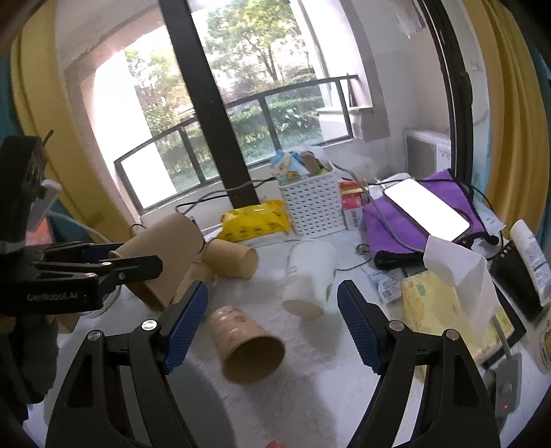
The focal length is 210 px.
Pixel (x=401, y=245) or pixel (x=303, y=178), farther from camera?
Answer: pixel (x=303, y=178)
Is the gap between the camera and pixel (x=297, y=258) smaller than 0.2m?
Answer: no
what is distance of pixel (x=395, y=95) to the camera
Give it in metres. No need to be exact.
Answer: around 1.4m
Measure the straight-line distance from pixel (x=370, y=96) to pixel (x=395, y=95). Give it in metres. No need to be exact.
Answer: around 0.3m
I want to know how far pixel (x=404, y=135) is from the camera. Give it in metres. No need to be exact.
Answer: around 1.6m
